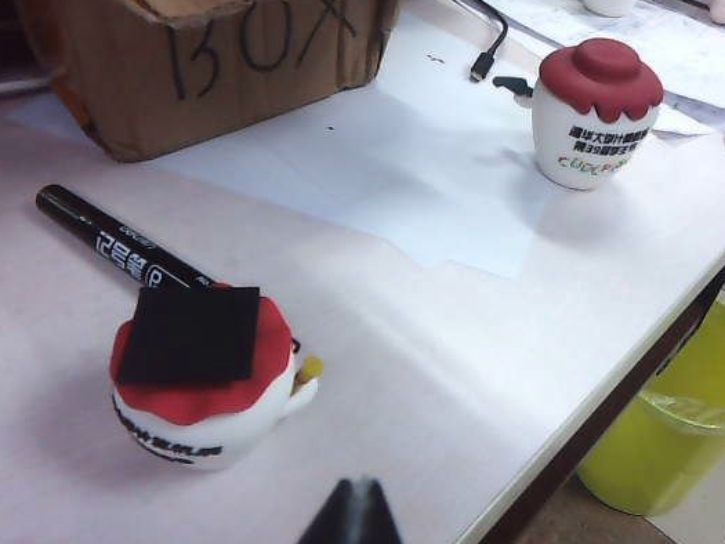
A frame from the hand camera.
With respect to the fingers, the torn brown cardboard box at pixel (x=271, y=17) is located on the left.
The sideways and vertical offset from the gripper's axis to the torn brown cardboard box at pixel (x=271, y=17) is 74mm to the left and 26mm up.
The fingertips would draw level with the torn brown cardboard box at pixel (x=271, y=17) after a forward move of 287mm.
